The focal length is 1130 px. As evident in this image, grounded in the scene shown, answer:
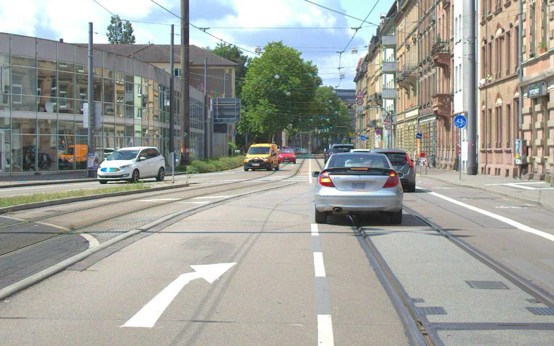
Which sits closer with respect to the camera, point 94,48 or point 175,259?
point 175,259

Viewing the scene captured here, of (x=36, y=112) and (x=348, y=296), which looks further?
(x=36, y=112)

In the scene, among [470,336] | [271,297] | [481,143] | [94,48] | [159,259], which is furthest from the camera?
[94,48]

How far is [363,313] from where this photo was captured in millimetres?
10785

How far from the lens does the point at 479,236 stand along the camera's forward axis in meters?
19.8

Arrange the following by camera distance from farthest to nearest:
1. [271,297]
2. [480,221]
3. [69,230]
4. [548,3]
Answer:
[548,3] → [480,221] → [69,230] → [271,297]

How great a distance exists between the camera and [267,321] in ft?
33.0

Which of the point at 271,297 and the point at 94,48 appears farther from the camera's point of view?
the point at 94,48

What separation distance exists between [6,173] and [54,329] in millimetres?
47625

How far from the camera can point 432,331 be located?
9.76 metres

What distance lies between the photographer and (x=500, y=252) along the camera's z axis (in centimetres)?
1690

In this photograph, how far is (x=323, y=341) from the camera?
9098 mm

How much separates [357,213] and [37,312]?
11.3 metres

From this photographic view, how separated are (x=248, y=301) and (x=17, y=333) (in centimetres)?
285

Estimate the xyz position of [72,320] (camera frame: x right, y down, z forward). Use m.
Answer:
(-1.79, 1.28, 9.87)

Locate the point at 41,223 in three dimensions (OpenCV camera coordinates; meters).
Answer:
(-4.78, 1.02, 22.87)

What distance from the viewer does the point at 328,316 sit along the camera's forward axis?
34.2 ft

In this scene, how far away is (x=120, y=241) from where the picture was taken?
18090mm

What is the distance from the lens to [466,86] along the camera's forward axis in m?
65.2

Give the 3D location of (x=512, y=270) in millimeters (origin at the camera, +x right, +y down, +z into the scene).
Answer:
(3009, 1246, 14461)

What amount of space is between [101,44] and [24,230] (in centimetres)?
3733

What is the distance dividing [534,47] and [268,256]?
34.0m

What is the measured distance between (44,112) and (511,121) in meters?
23.8
